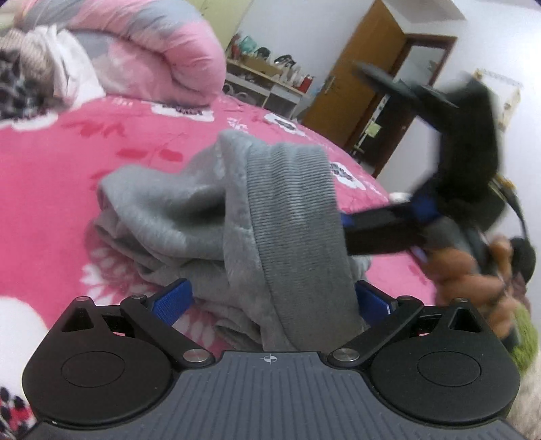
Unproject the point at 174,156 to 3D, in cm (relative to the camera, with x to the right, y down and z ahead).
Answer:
(-16.9, -11.5, 41.0)

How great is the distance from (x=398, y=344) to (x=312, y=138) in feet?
3.881

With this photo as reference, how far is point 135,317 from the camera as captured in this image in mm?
76

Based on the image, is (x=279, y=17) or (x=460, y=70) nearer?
(x=460, y=70)

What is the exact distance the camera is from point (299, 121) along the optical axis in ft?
7.201

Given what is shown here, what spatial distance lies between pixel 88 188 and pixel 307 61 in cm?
240.2

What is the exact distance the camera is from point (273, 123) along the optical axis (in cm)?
99.6

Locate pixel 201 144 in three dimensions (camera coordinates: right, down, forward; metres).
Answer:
(-0.147, -0.164, 0.499)

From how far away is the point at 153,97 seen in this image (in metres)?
0.584

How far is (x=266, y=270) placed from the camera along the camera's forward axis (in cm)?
13.2

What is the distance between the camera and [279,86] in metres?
1.925

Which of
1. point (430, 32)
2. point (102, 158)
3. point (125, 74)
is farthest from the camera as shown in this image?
point (430, 32)

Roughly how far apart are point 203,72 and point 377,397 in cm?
72.4

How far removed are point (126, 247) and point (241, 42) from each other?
2.228 meters

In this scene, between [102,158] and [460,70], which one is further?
[460,70]

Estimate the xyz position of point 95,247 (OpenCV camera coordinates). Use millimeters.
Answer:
(-161, 23, 192)

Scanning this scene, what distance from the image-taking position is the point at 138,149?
0.371m

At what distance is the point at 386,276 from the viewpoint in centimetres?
41.3

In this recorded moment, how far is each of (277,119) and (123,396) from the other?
122.7 cm

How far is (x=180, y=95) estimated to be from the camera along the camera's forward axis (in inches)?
24.65

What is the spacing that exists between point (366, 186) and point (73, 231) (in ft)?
2.961

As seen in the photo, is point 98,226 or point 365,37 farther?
point 365,37

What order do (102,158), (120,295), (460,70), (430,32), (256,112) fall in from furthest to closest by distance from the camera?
(430,32), (460,70), (256,112), (102,158), (120,295)
